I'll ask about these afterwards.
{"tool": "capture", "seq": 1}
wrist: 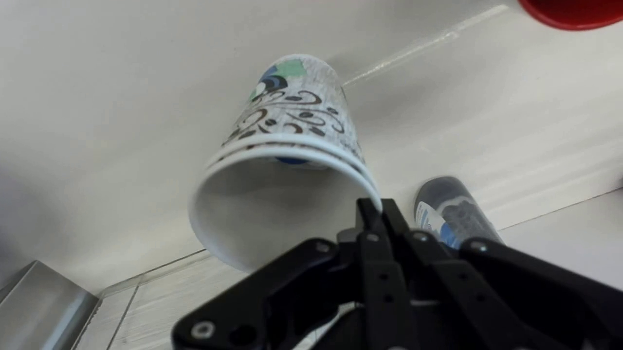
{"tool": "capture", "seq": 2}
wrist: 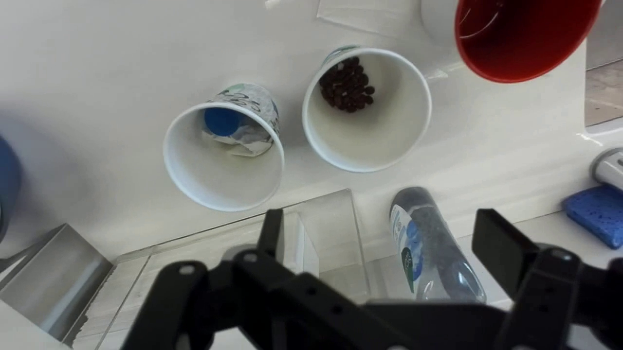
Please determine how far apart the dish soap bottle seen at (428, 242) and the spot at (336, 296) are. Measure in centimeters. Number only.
25.8

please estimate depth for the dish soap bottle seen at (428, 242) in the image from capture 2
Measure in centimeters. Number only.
32.6

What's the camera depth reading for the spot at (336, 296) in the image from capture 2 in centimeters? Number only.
9.0

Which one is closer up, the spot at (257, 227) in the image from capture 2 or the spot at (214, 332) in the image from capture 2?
spot at (214, 332) in the image from capture 2

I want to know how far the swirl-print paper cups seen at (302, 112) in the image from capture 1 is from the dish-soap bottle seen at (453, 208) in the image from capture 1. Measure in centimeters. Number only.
19.1

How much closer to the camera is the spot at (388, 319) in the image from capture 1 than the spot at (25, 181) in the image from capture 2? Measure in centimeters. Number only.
31.8

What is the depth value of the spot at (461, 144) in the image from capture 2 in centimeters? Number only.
37.9

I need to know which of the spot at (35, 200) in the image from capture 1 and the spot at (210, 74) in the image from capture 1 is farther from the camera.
spot at (35, 200) in the image from capture 1

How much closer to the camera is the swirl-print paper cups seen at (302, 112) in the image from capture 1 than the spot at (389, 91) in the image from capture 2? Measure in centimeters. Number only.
17.2

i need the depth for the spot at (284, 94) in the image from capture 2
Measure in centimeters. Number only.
35.2

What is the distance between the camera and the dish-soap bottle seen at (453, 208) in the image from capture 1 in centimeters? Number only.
29.5

